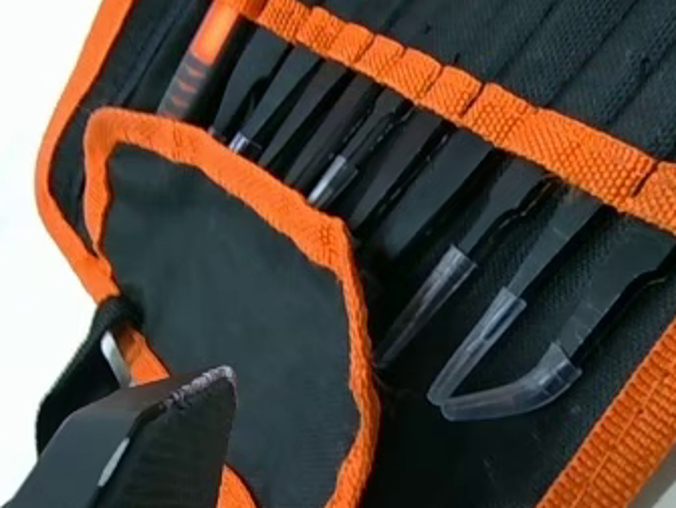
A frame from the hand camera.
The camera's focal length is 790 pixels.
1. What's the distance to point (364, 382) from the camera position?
Approximately 5.3 inches
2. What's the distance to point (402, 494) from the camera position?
Approximately 4.8 inches
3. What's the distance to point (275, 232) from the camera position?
Approximately 6.6 inches
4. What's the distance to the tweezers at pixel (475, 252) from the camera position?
Approximately 5.2 inches
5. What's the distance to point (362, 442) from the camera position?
Approximately 5.1 inches
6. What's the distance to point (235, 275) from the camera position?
Approximately 7.0 inches
